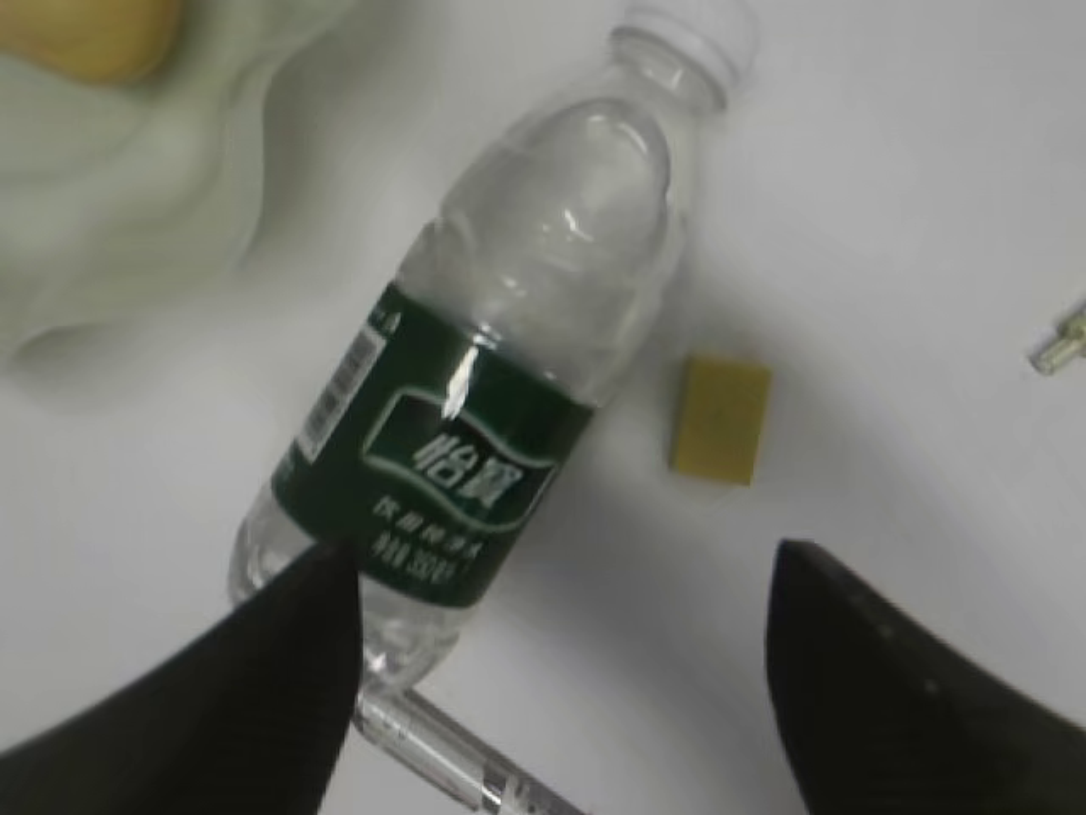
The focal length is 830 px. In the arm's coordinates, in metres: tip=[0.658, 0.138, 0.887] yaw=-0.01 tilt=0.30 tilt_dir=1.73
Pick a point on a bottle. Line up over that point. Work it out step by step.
Bottle: at (494, 357)
Going straight down, the gripper lands at: (573, 462)
Gap right in the image ≈ -0.016 m
Gap up in the image ≈ 0.031 m
Image right, in the arm's axes = (cos(yaw), sin(yaw)) = (cos(-0.01), sin(-0.01)) = (1.000, -0.010)
Image up, in the arm's axes = (-sin(yaw), cos(yaw)) = (0.010, 1.000)
Move = gap right · image right + gap up · image up = -0.016 · (1.000, -0.010) + 0.031 · (0.010, 1.000) = (-0.016, 0.031) m
Goal = tip + move = (0.658, 0.138) + (-0.016, 0.031) = (0.642, 0.169) m
Distance to move = √((-0.016)² + 0.031²) = 0.035 m
Lined up before the move (within 0.02 m)? 0.035 ≥ 0.02, so no
